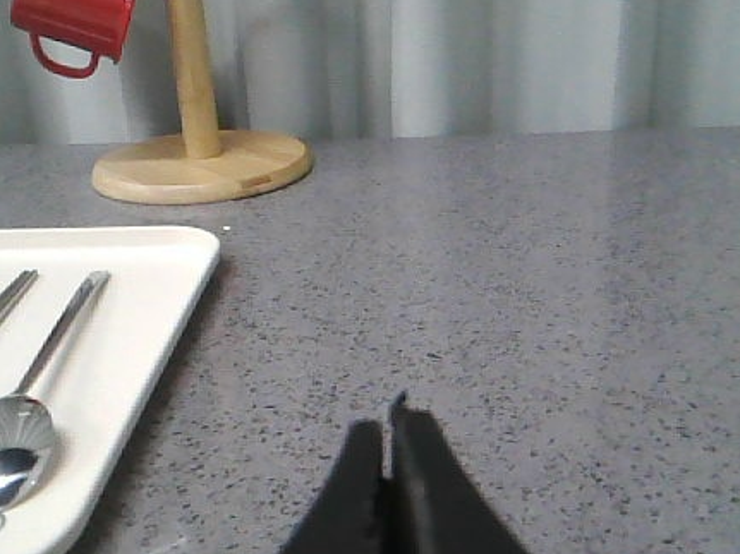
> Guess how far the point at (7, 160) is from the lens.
639 mm, roughly.
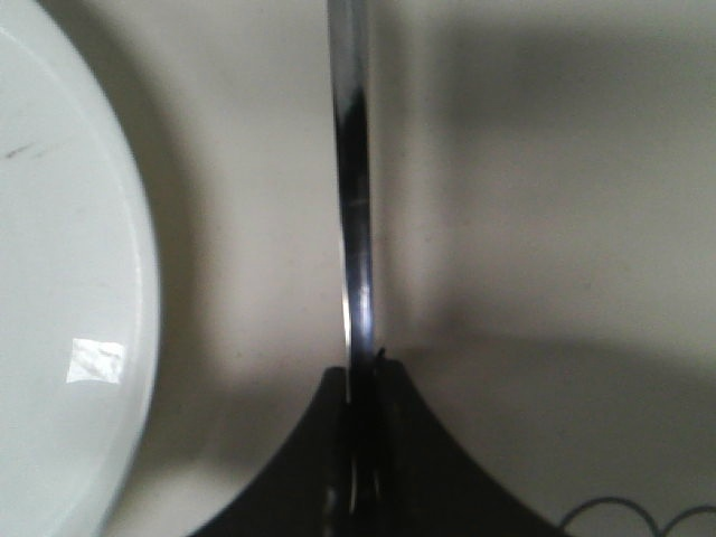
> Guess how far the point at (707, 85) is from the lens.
127 mm, roughly.
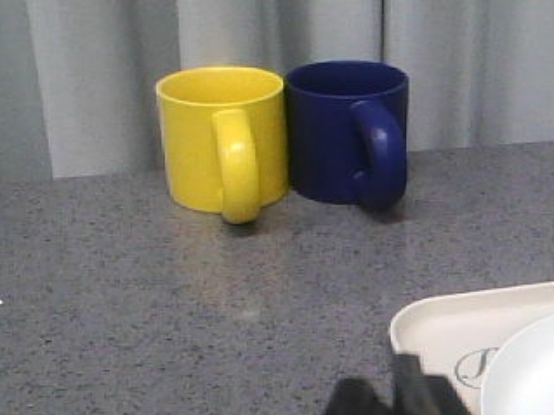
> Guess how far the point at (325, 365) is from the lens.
434 mm, roughly.
